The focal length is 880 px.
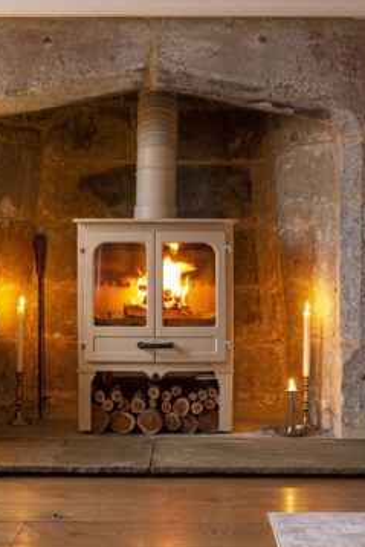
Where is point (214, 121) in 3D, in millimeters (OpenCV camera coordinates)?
(164, -780, 4558)

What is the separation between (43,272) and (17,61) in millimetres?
1102

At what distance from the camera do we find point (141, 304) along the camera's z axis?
155 inches

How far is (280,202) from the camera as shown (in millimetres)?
4447

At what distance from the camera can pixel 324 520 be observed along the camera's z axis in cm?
269

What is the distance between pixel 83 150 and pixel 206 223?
1.00m

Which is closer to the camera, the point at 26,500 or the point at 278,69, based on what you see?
the point at 26,500

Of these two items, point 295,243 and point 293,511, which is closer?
point 293,511

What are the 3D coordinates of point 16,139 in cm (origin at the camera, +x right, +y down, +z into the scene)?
(-81, -65, 427)

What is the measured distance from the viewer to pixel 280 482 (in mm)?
3231

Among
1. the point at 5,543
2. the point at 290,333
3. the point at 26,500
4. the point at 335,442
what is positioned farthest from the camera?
the point at 290,333

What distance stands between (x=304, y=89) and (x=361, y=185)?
48cm

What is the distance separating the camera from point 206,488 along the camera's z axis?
313 centimetres

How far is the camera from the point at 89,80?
12.4ft

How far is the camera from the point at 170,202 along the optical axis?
158 inches

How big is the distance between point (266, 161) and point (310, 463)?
68.7 inches

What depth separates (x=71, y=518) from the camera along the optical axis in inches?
107

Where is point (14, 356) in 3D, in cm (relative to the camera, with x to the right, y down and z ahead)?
(-81, 40, 420)

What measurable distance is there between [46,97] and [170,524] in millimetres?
1989

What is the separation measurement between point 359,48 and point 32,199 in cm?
173

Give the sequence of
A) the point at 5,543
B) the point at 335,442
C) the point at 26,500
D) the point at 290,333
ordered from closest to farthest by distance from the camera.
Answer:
the point at 5,543
the point at 26,500
the point at 335,442
the point at 290,333

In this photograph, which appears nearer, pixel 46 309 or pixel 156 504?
pixel 156 504

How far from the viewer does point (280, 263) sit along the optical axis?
4487 millimetres
